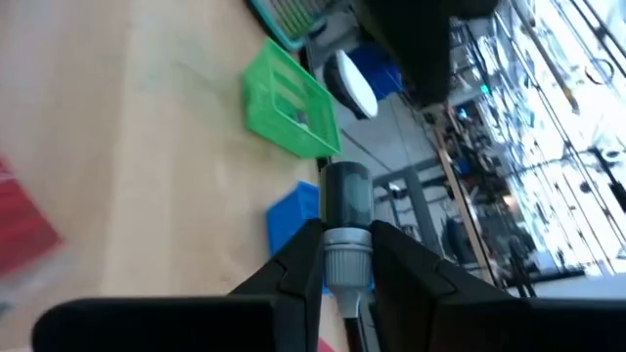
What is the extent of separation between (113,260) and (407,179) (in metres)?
2.670

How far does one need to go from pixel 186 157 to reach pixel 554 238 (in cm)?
371.4

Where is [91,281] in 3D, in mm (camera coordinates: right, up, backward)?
(-137, -64, -192)

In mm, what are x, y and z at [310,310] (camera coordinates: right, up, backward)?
(-1, -27, -64)

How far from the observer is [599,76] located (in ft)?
10.308

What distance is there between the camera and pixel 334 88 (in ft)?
5.596

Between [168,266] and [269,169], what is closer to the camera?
[168,266]

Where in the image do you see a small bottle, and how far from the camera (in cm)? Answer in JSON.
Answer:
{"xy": [346, 211], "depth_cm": 10.3}

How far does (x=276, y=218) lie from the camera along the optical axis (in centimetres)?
33.7

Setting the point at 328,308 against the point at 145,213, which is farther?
the point at 328,308

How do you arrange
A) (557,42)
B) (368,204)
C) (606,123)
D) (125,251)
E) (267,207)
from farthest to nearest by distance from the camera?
1. (557,42)
2. (606,123)
3. (267,207)
4. (125,251)
5. (368,204)

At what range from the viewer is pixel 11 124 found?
7.27 inches

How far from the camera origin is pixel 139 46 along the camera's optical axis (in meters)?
0.283

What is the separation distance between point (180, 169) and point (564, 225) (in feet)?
12.293

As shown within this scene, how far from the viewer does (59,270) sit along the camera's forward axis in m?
0.180

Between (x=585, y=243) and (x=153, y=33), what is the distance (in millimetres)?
3726

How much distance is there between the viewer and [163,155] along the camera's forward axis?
0.877 ft

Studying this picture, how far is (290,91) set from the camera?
461mm
